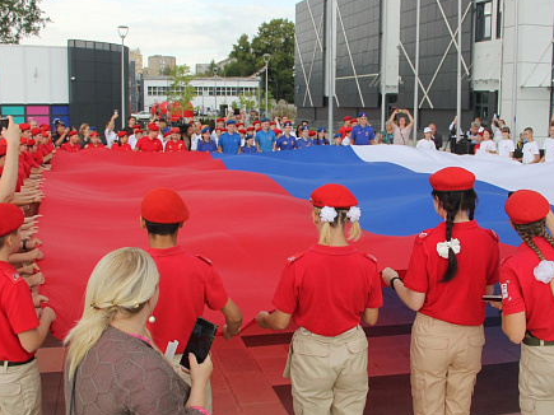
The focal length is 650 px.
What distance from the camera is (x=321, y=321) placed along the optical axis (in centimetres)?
306

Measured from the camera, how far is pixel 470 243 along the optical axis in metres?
3.27

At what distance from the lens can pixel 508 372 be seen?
523 cm

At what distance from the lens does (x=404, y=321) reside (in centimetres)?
656

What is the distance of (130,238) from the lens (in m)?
4.46

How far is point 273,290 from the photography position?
3703 mm

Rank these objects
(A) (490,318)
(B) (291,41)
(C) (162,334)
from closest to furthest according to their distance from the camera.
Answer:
(C) (162,334) → (A) (490,318) → (B) (291,41)

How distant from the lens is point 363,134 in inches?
548

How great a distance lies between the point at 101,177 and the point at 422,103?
25.1 metres

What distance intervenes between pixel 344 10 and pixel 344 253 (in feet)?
126

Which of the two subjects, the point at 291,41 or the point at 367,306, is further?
the point at 291,41

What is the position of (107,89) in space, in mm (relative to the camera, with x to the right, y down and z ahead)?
(-7355, -5122, 28508)

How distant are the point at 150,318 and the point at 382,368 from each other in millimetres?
3093

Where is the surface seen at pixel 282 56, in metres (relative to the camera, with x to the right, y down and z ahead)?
(0.61, -17.11, 73.62)

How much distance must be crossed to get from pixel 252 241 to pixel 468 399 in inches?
65.4

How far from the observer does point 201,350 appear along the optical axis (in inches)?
84.0

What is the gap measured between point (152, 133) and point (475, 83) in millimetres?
18360

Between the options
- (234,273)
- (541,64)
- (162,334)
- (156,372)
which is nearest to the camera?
(156,372)

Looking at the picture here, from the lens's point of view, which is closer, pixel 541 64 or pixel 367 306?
pixel 367 306

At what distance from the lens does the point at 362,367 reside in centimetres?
314

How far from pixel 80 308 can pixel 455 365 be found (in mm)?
1968

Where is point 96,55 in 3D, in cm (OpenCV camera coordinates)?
(-770, -649, 2800)

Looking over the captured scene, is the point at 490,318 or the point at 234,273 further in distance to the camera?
the point at 490,318
